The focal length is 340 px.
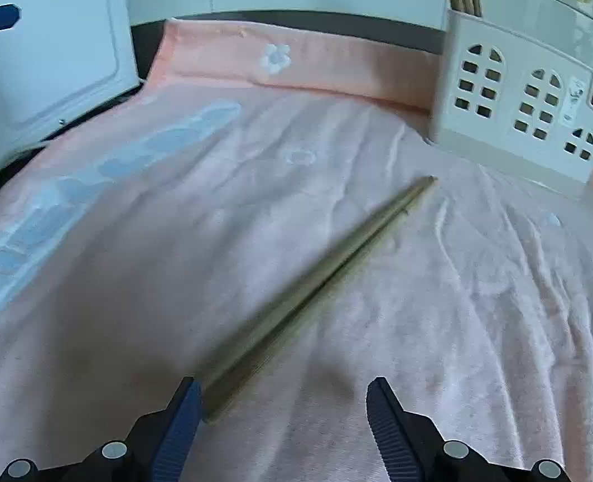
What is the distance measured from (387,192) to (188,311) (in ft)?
0.52

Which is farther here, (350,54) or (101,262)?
(350,54)

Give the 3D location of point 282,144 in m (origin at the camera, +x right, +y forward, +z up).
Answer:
(-0.011, 0.293, 0.085)

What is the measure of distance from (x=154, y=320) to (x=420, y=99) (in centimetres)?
38.7

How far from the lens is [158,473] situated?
6.3 centimetres

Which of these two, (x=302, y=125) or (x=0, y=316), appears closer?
(x=0, y=316)

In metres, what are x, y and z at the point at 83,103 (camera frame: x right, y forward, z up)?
(-0.286, 0.382, 0.204)

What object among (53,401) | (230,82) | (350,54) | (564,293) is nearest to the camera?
(53,401)

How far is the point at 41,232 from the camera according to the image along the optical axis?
207 mm

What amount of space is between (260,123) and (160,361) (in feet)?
0.87

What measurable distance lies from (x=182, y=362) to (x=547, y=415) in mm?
172

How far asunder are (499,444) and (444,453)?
0.07 metres

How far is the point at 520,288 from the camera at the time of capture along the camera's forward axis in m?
0.17

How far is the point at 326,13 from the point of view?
0.39 metres

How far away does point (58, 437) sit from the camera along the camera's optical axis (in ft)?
0.33

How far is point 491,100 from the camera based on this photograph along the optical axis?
266 mm

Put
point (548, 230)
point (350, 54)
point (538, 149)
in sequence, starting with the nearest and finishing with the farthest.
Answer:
point (548, 230) → point (538, 149) → point (350, 54)

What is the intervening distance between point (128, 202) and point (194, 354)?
5.60 inches

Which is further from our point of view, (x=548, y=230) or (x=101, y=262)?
(x=548, y=230)

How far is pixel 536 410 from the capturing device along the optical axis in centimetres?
11.6

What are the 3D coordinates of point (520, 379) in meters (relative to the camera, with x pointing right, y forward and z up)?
(0.109, 0.129, -0.061)

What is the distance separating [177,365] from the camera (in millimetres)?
134

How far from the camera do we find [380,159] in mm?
281
